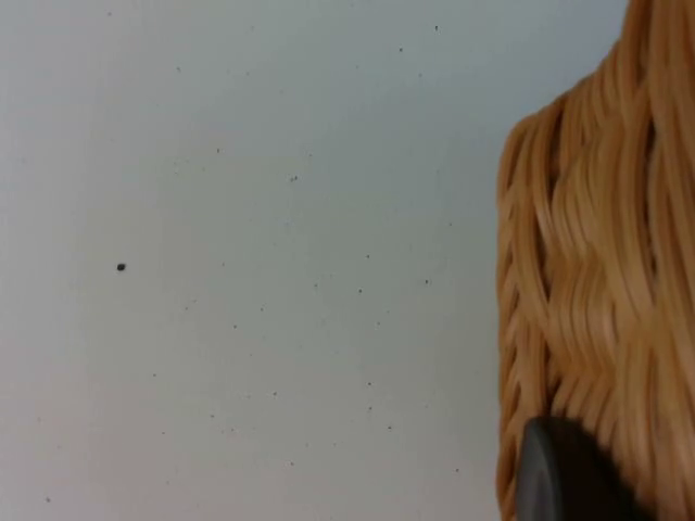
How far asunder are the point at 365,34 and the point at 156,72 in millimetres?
69

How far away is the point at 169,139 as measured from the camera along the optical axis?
21.7 centimetres

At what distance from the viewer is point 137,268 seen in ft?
0.69

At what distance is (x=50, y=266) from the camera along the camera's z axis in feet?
0.67

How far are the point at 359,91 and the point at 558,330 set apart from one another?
0.13 m

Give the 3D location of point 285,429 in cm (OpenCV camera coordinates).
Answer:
(-2.2, 5.1, 21.7)

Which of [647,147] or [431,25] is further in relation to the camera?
[431,25]

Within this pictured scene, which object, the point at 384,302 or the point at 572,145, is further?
the point at 384,302

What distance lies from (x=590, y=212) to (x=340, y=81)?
0.432ft

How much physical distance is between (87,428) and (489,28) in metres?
0.18

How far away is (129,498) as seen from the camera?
20.2 centimetres

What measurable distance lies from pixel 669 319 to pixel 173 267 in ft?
0.52

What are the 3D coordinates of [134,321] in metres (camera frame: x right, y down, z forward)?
(-0.068, 0.015, 0.208)

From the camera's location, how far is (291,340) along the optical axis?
0.21m

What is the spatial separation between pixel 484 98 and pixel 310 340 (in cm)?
10.0

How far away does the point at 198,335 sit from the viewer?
21.3 cm

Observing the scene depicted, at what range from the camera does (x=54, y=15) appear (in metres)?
0.21

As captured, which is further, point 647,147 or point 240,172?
point 240,172

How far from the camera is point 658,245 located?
91 millimetres

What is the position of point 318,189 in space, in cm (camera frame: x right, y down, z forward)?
(-1.1, -2.7, 21.8)

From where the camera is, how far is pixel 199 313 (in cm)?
21.4
